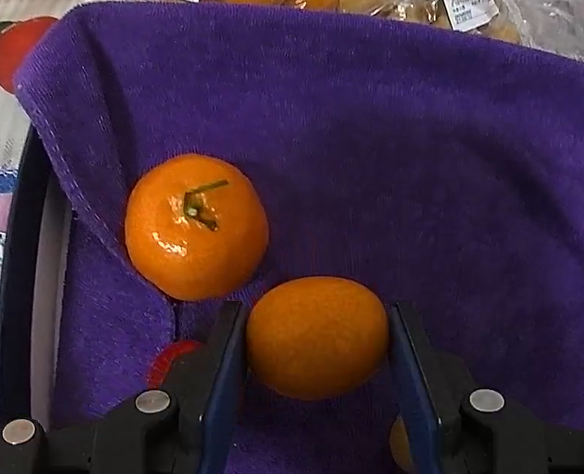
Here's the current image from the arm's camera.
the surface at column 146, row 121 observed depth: 0.161 metres.
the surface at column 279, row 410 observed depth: 0.136 metres.
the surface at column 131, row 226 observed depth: 0.121 metres.
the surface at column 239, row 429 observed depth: 0.131 metres.
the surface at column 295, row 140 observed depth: 0.174 metres.
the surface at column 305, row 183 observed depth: 0.169 metres.
